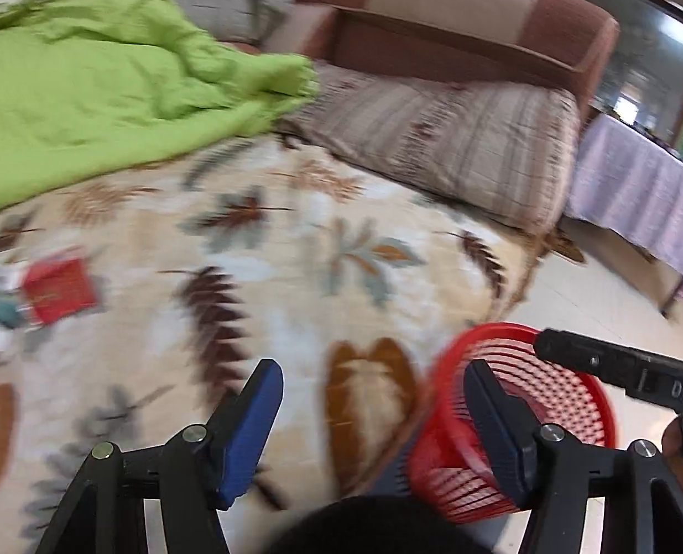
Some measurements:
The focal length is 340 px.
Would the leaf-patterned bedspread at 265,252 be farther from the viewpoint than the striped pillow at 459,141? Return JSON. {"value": false}
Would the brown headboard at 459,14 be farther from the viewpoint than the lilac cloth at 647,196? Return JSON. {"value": false}
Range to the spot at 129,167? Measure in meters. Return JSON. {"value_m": 0.475}
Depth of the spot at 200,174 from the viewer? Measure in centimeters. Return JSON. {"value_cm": 49.9}
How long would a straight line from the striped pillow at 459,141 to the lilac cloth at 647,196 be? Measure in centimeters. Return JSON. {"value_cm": 145.8}
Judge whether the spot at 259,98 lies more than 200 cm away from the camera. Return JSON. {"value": false}
